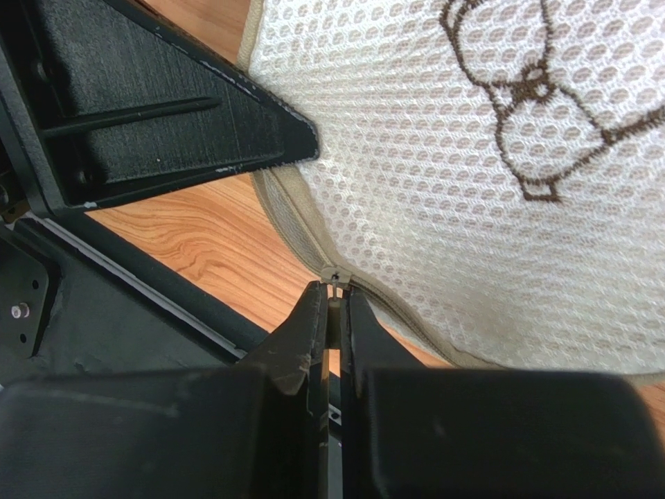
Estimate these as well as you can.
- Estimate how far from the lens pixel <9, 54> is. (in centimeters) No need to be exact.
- About 11 cm
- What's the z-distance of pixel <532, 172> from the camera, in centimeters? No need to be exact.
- About 11 cm
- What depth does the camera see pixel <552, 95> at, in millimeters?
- About 101 mm
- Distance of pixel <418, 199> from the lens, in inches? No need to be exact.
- About 5 in
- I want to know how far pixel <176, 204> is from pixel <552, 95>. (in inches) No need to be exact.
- About 8 in
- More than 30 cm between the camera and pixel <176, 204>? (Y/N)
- N
